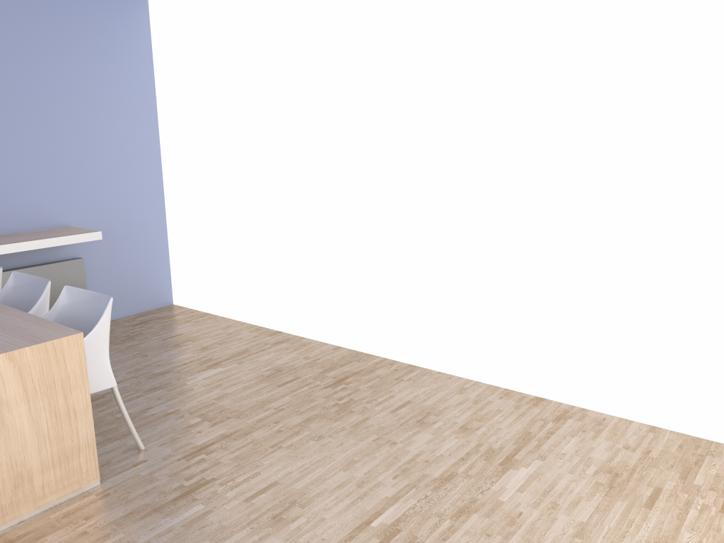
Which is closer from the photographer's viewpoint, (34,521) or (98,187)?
(34,521)

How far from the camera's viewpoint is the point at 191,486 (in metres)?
2.80

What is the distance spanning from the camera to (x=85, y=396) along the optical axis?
272cm

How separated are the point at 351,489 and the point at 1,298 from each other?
7.47ft

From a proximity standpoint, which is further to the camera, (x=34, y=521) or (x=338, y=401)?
(x=338, y=401)

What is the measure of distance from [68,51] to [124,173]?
3.32 ft

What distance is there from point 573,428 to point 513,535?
1023 millimetres

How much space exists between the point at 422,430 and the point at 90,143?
11.6 feet

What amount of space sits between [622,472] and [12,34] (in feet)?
15.7

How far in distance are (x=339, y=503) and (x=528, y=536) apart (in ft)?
2.54

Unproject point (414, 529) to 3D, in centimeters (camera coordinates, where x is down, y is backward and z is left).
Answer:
(102, -247, -21)

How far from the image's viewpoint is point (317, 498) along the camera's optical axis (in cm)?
270

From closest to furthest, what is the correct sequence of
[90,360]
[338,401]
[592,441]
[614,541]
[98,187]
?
[614,541], [90,360], [592,441], [338,401], [98,187]

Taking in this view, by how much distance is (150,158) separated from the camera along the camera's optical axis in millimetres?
5446

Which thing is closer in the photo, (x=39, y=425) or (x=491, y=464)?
(x=39, y=425)

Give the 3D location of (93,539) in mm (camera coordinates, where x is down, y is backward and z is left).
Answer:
(1044, -2440, 1044)

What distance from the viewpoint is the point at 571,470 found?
2.88 meters

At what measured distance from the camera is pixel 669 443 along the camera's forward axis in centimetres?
311

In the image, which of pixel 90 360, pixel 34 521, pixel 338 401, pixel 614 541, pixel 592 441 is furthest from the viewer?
pixel 338 401

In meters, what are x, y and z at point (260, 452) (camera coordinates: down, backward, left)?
(0.89, -3.09, 0.50)

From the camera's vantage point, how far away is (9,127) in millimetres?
4521

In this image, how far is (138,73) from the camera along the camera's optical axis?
207 inches

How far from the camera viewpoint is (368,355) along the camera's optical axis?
14.4 ft
